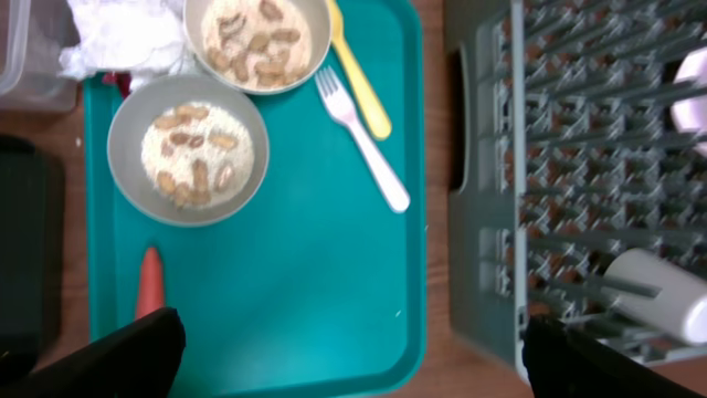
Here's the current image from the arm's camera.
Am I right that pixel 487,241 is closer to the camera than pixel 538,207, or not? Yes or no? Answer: Yes
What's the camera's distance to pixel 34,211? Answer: 0.297 m
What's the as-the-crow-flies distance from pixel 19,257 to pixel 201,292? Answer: 0.147 m
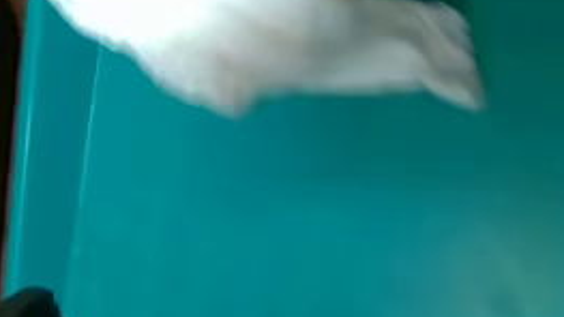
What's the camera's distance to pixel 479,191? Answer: 0.184 m
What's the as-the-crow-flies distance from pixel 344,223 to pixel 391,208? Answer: 0.016 m
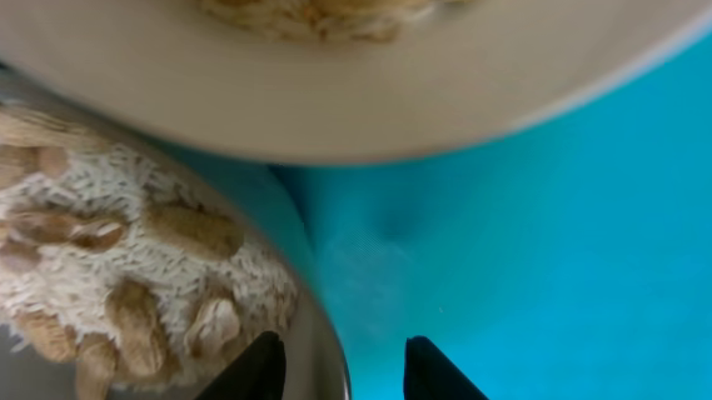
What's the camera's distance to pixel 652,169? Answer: 0.106 m
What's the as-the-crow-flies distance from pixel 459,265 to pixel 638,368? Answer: 0.082 m
